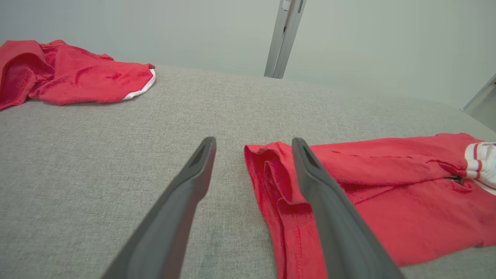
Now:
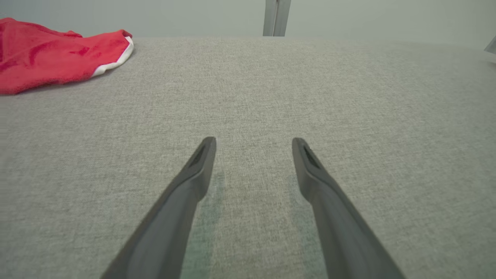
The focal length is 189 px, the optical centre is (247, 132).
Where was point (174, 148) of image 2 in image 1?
[177, 165]
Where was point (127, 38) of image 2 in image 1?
[151, 70]
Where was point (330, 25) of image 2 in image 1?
[325, 68]
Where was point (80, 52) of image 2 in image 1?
[114, 77]
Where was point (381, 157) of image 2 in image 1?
hidden
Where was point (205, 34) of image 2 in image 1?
[215, 62]
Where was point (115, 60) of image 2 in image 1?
[141, 88]
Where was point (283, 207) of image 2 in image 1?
[243, 215]
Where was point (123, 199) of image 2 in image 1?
[139, 195]
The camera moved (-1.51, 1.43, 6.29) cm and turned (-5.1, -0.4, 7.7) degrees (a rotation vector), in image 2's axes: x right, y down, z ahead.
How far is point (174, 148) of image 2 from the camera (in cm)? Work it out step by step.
In image 1: (177, 165)
Lens distortion: small
Without the rotation = (177, 165) rotated by (5.1, 0.4, -7.7) degrees = (183, 157)
Parallax in x = 183 − 174 = 9 px, too small to triangulate
Depth by eye ≈ 13.5 cm
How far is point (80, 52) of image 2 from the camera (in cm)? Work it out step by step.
In image 1: (114, 77)
Lens distortion: too large to triangulate
Depth by eye ≈ 21.6 cm
